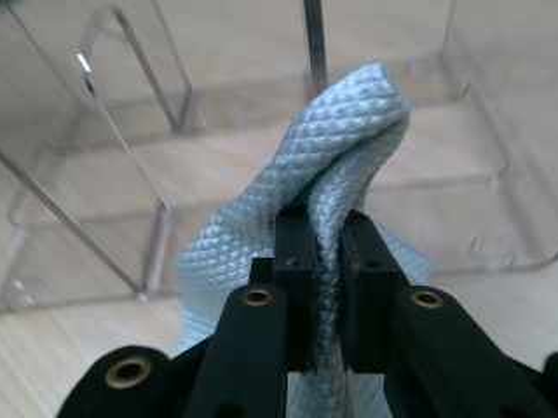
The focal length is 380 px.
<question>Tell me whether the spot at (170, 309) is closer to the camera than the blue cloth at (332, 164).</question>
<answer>no</answer>
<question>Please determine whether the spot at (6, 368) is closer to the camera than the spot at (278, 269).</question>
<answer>no</answer>
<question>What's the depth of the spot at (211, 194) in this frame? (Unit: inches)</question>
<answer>7.7</answer>
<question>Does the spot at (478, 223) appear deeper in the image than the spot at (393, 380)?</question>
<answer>yes</answer>
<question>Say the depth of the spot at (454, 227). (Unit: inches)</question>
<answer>6.3</answer>
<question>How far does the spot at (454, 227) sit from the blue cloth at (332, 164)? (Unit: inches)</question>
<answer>3.6</answer>
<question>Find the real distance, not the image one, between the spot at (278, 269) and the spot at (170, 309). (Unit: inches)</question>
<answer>4.0</answer>
